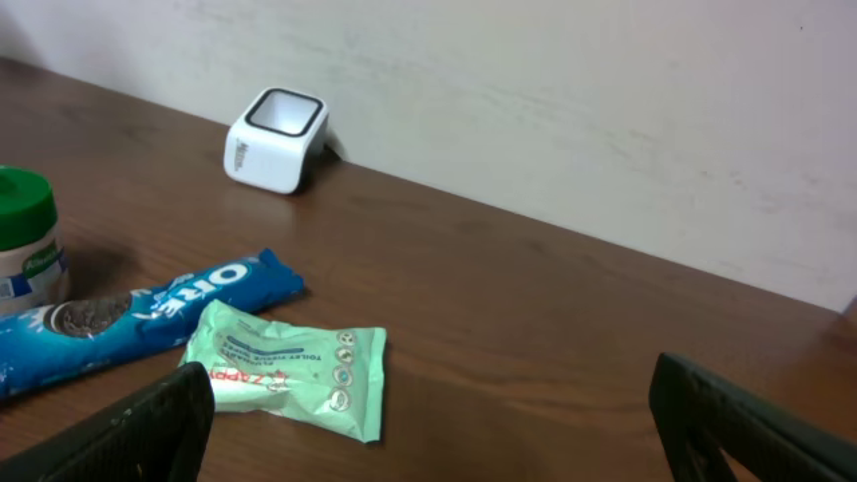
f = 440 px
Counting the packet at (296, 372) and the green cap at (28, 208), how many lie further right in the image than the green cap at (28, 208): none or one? One
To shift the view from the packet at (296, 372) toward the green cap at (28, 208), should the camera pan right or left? Left
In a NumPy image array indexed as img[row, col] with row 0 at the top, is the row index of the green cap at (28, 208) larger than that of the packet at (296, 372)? No
